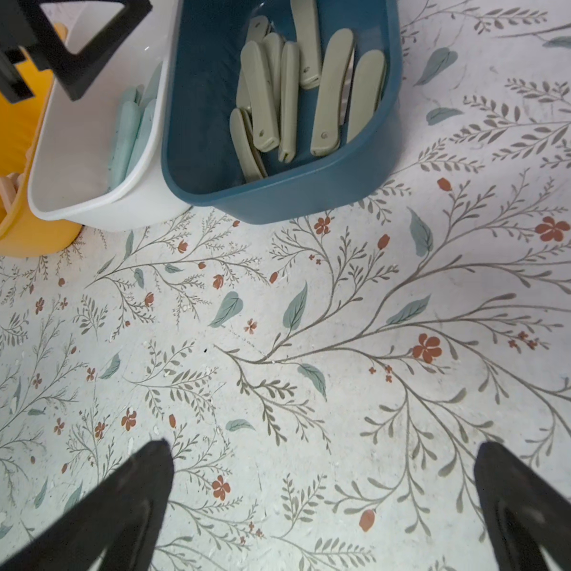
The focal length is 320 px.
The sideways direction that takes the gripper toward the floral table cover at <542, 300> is right.
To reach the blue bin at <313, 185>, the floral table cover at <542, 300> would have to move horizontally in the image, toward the left.
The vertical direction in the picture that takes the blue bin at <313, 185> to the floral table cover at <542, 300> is down.
